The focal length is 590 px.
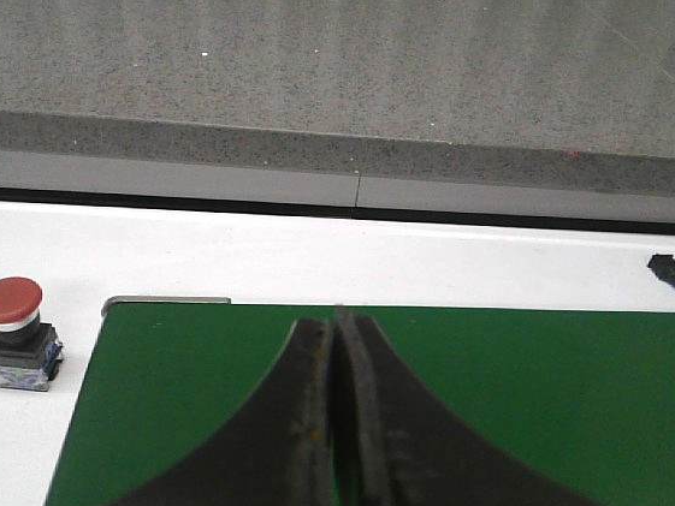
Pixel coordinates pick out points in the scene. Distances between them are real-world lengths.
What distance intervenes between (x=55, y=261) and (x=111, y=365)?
20.1 centimetres

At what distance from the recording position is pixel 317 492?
0.232 feet

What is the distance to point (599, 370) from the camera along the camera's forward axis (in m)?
0.374

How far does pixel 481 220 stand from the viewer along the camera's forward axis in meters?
0.601

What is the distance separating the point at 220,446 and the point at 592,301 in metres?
0.513

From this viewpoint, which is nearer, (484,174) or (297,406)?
(297,406)

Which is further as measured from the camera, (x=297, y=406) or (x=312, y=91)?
(x=312, y=91)

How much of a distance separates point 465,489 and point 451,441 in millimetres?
11

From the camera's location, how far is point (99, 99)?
1.734ft

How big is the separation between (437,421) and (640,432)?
315 millimetres

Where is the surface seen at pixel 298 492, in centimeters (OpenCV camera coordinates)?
(-0.4, 2.5, 6.3)

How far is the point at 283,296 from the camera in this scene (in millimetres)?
495

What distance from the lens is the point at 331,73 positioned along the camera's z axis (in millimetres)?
618

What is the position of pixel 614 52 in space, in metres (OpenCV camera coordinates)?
(0.350, -0.254, 0.744)

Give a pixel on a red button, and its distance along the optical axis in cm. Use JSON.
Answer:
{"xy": [11, 332], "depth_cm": 36.8}

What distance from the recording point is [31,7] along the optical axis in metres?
0.686

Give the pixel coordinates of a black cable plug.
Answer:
[667, 267]

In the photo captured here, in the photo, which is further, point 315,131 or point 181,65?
point 181,65

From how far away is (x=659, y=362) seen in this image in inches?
15.09
